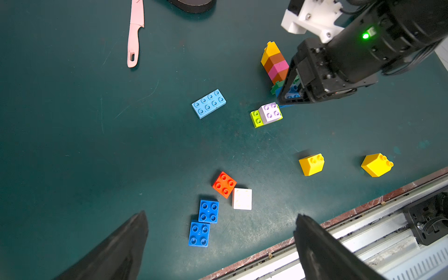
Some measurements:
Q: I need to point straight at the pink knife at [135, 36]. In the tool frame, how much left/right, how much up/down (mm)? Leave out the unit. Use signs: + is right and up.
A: (-182, 114)
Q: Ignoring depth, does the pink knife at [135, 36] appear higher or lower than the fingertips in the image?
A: higher
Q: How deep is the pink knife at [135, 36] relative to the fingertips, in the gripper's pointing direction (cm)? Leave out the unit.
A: 32.3
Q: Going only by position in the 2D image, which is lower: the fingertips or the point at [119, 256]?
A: the point at [119, 256]
